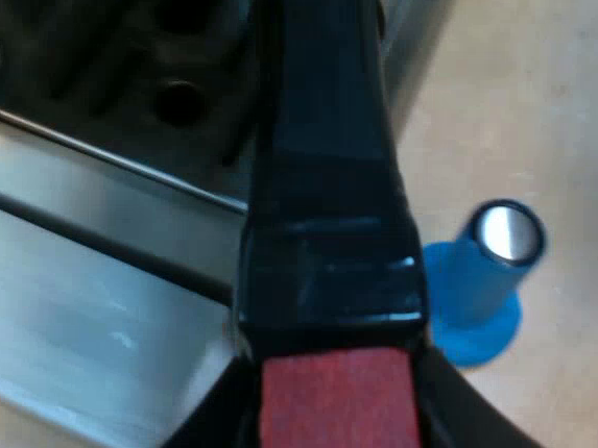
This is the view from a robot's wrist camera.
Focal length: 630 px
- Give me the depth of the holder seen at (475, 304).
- Roughly 212 mm.
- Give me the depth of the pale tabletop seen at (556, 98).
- Roughly 305 mm.
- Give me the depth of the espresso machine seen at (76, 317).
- Roughly 190 mm.
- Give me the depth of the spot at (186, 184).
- Roughly 209 mm.
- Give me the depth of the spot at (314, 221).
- Roughly 89 mm.
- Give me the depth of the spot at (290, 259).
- Roughly 85 mm.
